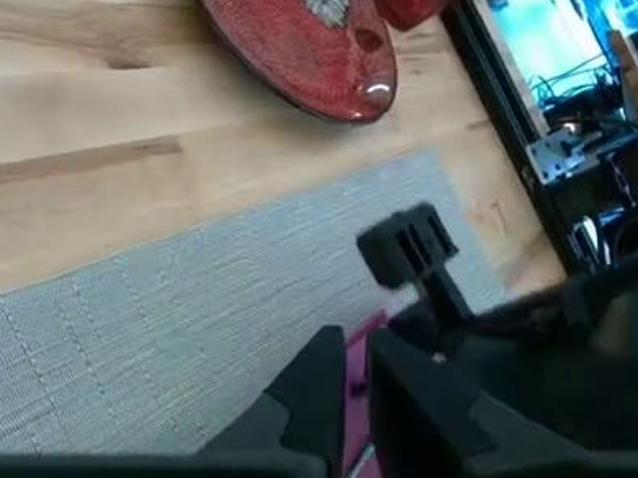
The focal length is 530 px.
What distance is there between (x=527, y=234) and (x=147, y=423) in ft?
1.565

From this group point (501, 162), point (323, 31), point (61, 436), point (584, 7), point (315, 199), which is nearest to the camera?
point (61, 436)

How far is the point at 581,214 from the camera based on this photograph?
24.25 inches

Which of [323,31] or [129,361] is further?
[323,31]

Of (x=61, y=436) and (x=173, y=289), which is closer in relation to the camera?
(x=61, y=436)

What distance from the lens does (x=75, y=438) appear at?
219 mm

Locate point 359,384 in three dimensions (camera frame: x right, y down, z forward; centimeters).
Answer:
(2.6, 9.2, 33.1)

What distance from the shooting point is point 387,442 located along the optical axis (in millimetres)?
85

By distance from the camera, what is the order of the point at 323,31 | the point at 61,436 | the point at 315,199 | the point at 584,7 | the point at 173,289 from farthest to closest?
the point at 584,7, the point at 323,31, the point at 315,199, the point at 173,289, the point at 61,436

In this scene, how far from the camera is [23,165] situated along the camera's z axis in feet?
0.812

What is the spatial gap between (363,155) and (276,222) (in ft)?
0.406

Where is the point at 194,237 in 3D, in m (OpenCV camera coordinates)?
(-0.070, -0.001, 0.297)

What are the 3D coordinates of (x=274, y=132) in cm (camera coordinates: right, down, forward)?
(-3.1, -7.4, 37.3)

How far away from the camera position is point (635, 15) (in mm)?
2982

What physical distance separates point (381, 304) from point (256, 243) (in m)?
0.110

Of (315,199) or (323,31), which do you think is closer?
(315,199)

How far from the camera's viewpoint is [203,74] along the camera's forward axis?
13.69 inches

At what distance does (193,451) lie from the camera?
0.251 metres

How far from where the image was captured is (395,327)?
10.83 inches

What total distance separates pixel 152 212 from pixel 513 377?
7.71 inches

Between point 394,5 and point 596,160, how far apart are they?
0.998 ft

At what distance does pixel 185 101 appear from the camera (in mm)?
328

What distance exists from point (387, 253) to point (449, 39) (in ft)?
1.544
